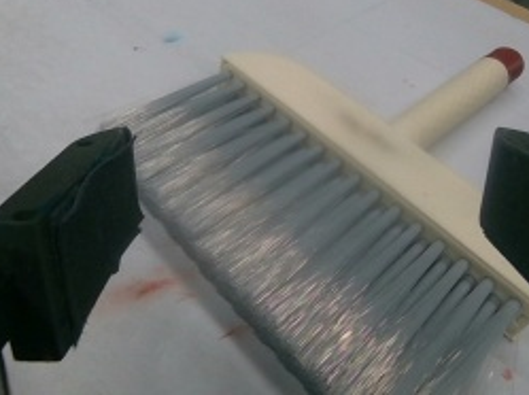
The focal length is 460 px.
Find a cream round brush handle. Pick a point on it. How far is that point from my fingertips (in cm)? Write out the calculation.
Where the fingertips would meet: at (309, 166), depth ~ 11.2 cm
Cream round brush handle: at (470, 92), depth ~ 24.6 cm
Ahead = object depth - fingertip depth = 24.6 - 11.2 = 13.4 cm
Right of the fingertips ~ 9.6 cm
Down from the fingertips ~ -3.2 cm
Straight-line distance = sqrt(ahead**2 + right**2 + down**2) = sqrt(13.4**2 + 9.6**2 + (-3.2)**2) = 16.8 cm
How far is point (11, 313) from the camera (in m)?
0.065
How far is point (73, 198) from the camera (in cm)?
7.2
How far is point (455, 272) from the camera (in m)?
0.156
